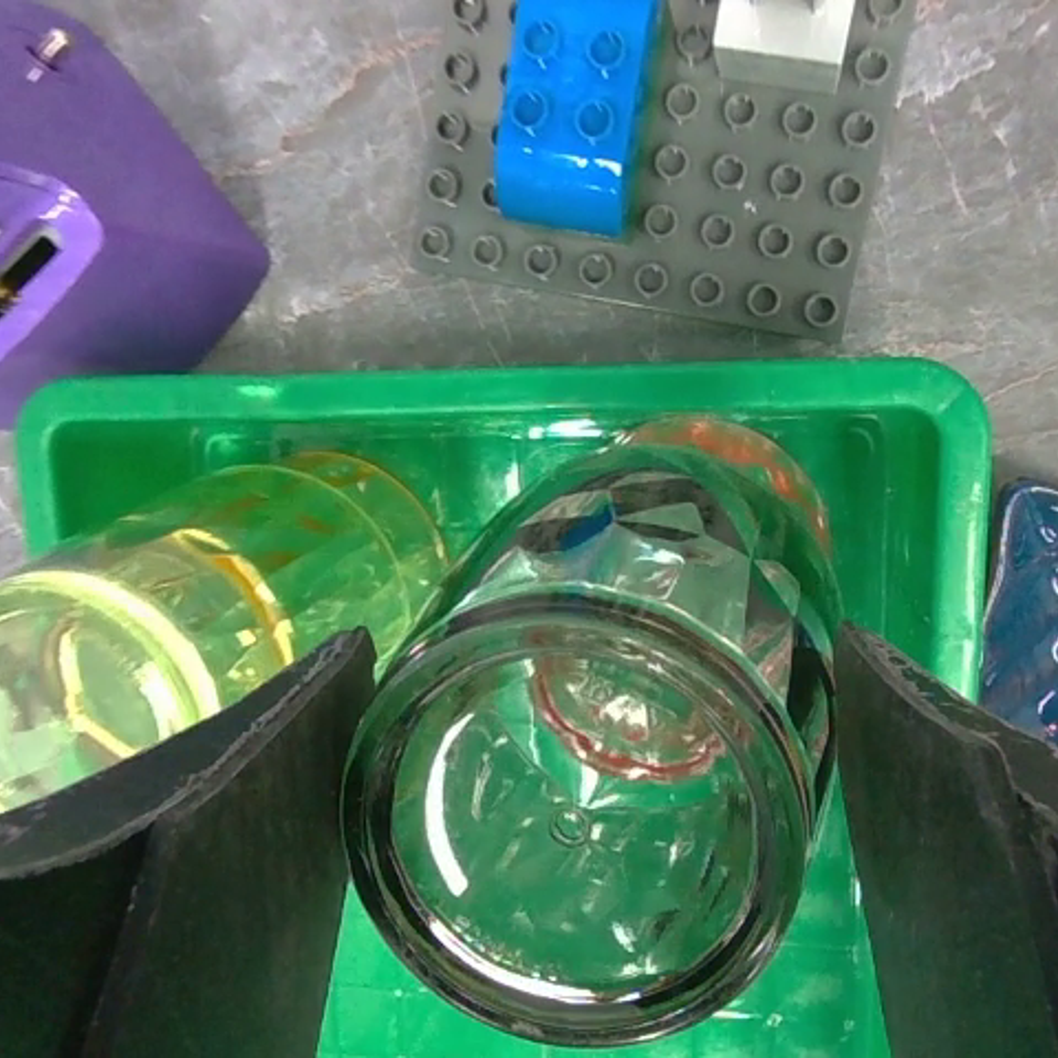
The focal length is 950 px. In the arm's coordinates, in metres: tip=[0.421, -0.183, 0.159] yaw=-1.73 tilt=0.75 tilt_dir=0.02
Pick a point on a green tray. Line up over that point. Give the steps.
Green tray: pixel (463, 450)
Spot straight below the gripper: (604, 654)
Offset right in the picture ≈ -0.068 m
Offset up in the picture ≈ 0.024 m
Picture right, in the arm's axes = (cos(yaw), sin(yaw)) = (cos(-1.73), sin(-1.73)) = (-0.159, -0.987)
Picture up, in the arm's axes = (-sin(yaw), cos(yaw)) = (0.987, -0.159)
Move = offset right · picture right + offset up · picture up = -0.068 · (-0.159, -0.987) + 0.024 · (0.987, -0.159) = (0.035, 0.063) m
Target = tip + move = (0.421, -0.183) + (0.035, 0.063) = (0.456, -0.120) m
Length of the move = √(0.035² + 0.063²) = 0.072 m
Lined up already (within 0.02 m)? 0.072 ≥ 0.02, so no
